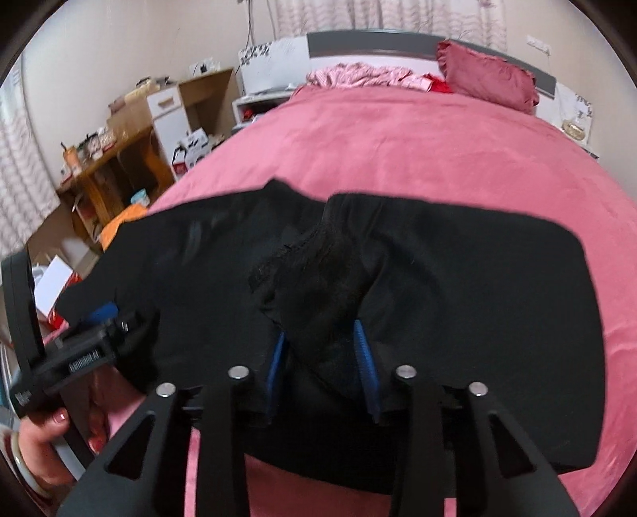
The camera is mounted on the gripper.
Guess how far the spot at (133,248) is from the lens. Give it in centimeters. 24.1 cm
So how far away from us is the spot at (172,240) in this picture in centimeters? 23.3 cm
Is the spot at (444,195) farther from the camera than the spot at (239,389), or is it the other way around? The spot at (444,195)
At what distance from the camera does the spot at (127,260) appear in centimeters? 22.9 cm
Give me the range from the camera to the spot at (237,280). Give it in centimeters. 18.5 cm
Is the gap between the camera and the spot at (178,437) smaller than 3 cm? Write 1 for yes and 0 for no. 0
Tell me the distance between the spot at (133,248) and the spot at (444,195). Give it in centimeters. 39.3 cm
